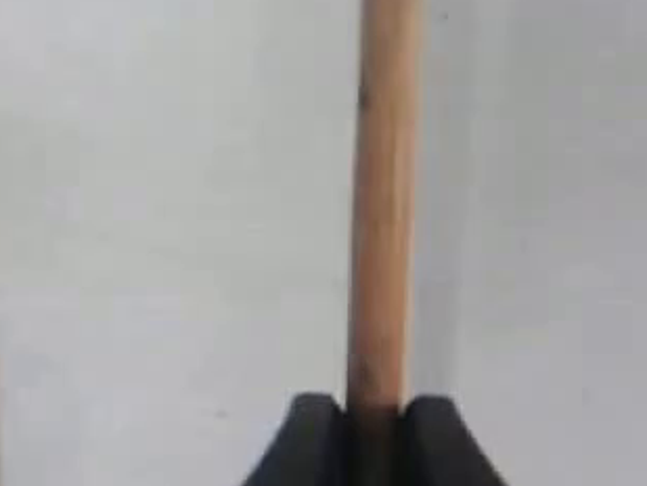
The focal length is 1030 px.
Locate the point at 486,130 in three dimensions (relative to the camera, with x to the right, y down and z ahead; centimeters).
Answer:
(2.2, -1.5, 14.0)

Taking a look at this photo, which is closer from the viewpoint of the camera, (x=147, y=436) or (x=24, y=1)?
(x=24, y=1)

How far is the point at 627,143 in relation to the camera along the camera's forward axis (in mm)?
141

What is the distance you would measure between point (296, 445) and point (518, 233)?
0.057 meters

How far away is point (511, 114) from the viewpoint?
0.139 metres

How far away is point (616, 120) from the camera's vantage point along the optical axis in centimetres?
13.9

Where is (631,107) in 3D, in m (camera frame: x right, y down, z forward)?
(0.042, -0.018, 0.139)

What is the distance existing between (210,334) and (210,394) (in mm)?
10

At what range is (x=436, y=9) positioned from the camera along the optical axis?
13.3cm

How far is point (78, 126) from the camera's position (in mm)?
139

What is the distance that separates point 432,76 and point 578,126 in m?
0.022

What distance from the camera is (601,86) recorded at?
137 mm

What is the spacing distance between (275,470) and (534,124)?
65 millimetres

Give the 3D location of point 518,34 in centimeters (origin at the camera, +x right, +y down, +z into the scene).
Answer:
(2.6, -2.7, 13.4)

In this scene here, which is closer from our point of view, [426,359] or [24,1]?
[24,1]

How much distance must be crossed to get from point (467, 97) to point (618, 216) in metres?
0.028

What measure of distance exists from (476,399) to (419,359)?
1.1 centimetres

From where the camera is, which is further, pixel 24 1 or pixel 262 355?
pixel 262 355

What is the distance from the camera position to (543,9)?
0.133 meters

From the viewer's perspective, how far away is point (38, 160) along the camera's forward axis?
0.141m

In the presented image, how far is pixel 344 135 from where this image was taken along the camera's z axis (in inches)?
5.50
